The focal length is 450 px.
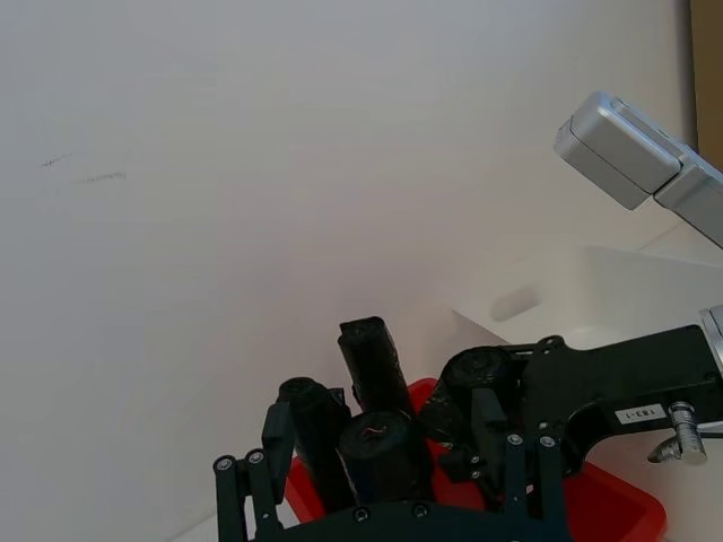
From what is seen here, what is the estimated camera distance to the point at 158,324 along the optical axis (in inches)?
16.14

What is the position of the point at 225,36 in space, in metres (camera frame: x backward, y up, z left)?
(-0.410, 0.211, 0.128)

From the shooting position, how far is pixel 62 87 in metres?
0.360

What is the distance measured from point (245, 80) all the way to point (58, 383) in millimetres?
318

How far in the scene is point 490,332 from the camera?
0.409 m

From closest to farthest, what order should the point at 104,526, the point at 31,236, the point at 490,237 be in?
the point at 31,236, the point at 104,526, the point at 490,237

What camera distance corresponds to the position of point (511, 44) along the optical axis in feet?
1.817

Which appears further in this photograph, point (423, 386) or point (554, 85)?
point (554, 85)

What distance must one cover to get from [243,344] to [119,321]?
4.53 inches

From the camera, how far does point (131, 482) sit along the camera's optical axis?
410 mm

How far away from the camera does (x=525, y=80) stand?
0.574 metres

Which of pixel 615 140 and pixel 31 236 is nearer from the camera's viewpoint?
pixel 615 140

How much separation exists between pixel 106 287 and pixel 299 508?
248 millimetres

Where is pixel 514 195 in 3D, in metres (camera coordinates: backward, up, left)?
(-0.594, 0.091, -0.202)

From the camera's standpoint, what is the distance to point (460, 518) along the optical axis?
0.116 m

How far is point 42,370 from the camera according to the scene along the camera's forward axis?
37.1 centimetres

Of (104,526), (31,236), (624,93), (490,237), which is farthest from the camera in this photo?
(624,93)

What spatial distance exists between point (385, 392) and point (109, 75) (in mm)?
356

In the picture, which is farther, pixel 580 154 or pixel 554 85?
pixel 554 85

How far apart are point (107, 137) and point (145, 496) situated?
1.085ft

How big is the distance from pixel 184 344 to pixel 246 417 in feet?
0.330

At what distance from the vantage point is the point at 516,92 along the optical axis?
570 mm

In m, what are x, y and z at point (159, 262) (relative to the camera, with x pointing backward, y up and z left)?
(-0.406, 0.002, 0.186)
